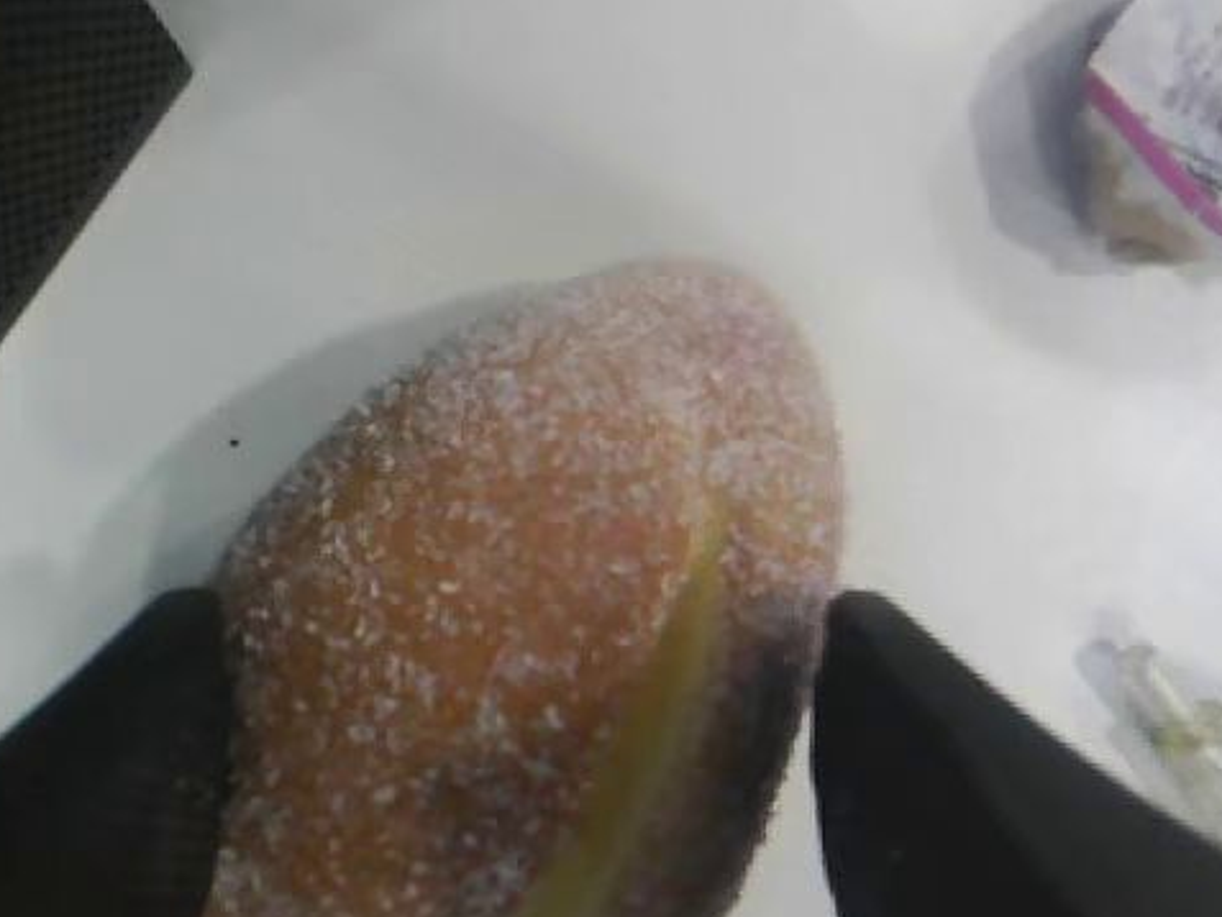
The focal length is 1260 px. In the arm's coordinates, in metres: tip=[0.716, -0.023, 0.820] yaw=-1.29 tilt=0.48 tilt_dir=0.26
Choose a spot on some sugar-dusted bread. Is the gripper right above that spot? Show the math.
Sugar-dusted bread: at (523, 603)
Going straight down, the gripper lands at: (522, 689)
Gap right in the image ≈ -0.001 m
Gap up in the image ≈ 0.009 m
Image right, in the arm's axes = (cos(yaw), sin(yaw)) = (cos(-1.29), sin(-1.29)) = (0.277, -0.961)
Image up, in the arm's axes = (-sin(yaw), cos(yaw)) = (0.961, 0.277)
Move = gap right * image right + gap up * image up = -0.001 * (0.277, -0.961) + 0.009 * (0.961, 0.277) = (0.008, 0.003) m
Goal = tip + move = (0.716, -0.023) + (0.008, 0.003) = (0.724, -0.020) m
Distance to move = sqrt(0.008^2 + 0.003^2) = 0.009 m
Lined up (within 0.02 m)? 0.009 < 0.02, so yes
